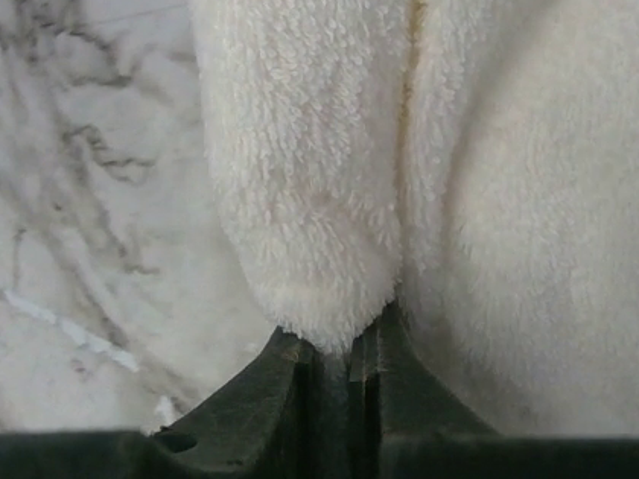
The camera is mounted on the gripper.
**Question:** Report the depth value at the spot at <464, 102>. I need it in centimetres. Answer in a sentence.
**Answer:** From the lens, the spot at <464, 102> is about 12.0 cm away.

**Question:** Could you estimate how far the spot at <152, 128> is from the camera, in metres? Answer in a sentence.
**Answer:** The estimated depth of the spot at <152, 128> from the camera is 0.189 m.

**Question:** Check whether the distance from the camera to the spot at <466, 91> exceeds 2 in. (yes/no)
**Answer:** yes

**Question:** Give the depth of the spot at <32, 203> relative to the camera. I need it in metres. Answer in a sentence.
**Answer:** The camera sees the spot at <32, 203> at a depth of 0.221 m.

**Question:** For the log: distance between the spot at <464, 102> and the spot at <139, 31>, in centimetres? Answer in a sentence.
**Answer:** The actual distance between the spot at <464, 102> and the spot at <139, 31> is close to 10.3 cm.

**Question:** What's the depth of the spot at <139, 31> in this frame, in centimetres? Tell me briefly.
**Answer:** The spot at <139, 31> is at a depth of 18.3 cm.

